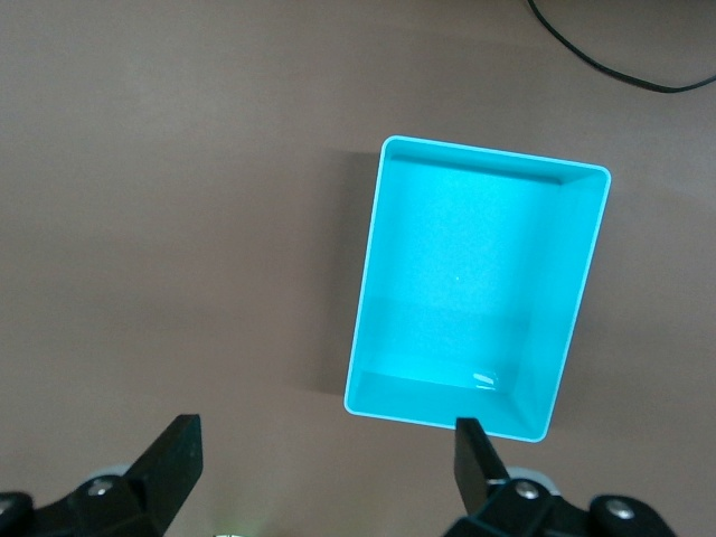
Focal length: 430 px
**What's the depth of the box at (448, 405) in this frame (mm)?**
550 mm

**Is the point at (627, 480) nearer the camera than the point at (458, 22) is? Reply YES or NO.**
NO

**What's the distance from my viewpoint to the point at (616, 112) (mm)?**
527 mm

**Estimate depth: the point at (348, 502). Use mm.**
647 mm

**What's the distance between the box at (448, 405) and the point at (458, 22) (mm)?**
472 mm

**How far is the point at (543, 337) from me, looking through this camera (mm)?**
546 mm

